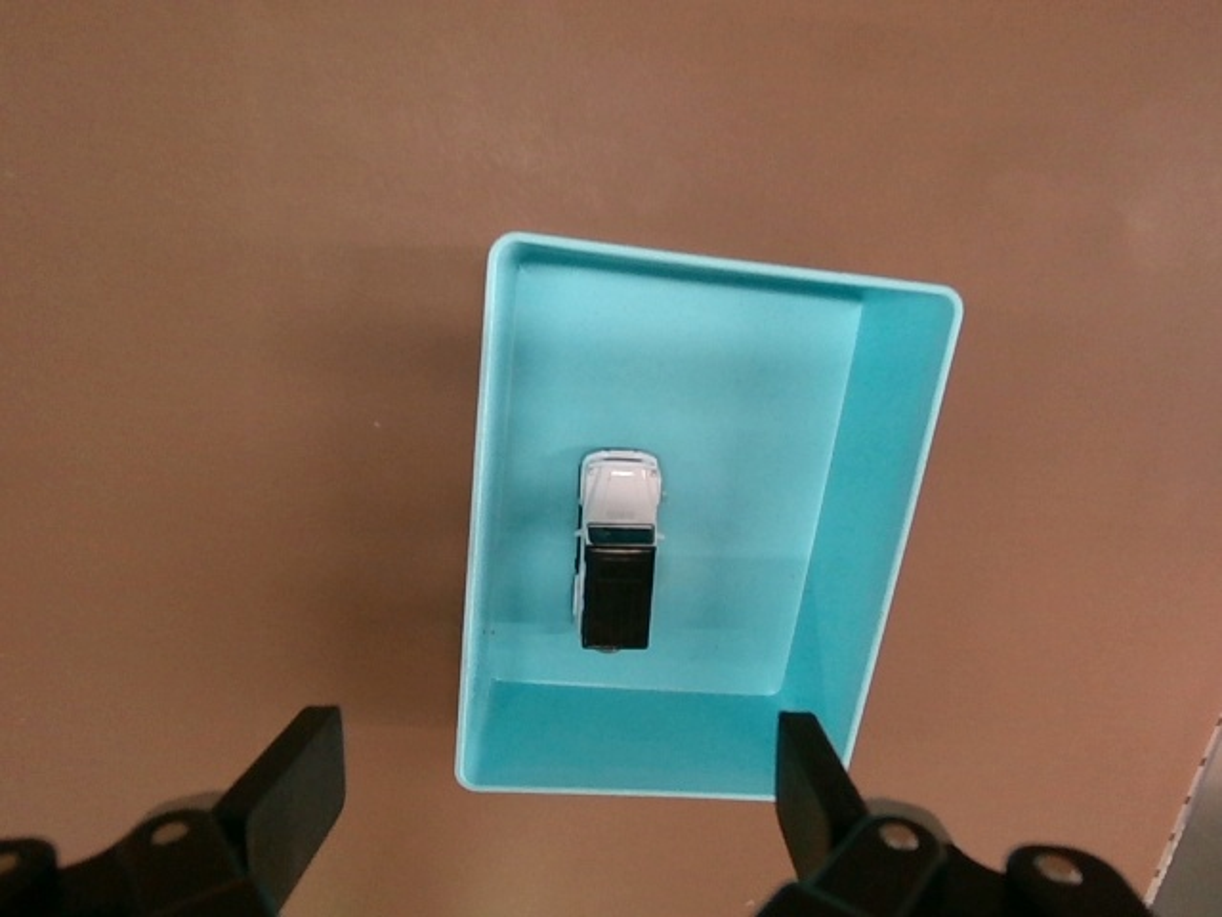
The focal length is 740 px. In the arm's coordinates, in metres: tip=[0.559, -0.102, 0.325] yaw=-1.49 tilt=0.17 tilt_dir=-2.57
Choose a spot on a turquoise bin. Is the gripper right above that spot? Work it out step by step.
Turquoise bin: pixel (778, 386)
Going straight down, the gripper lands at: (551, 421)
Error right in the image ≈ 0.147 m
Error up in the image ≈ 0.019 m
Image right, in the arm's axes = (cos(yaw), sin(yaw)) = (cos(-1.49), sin(-1.49)) = (0.081, -0.997)
Image up, in the arm's axes = (-sin(yaw), cos(yaw)) = (0.997, 0.081)
Move = error right × image right + error up × image up = 0.147 × (0.081, -0.997) + 0.019 × (0.997, 0.081) = (0.031, -0.145) m
Goal = tip + move = (0.559, -0.102) + (0.031, -0.145) = (0.590, -0.247) m
Length of the move = √(0.031² + (-0.145)²) = 0.148 m
Lined up (within 0.02 m)? 0.148 ≥ 0.02, so no
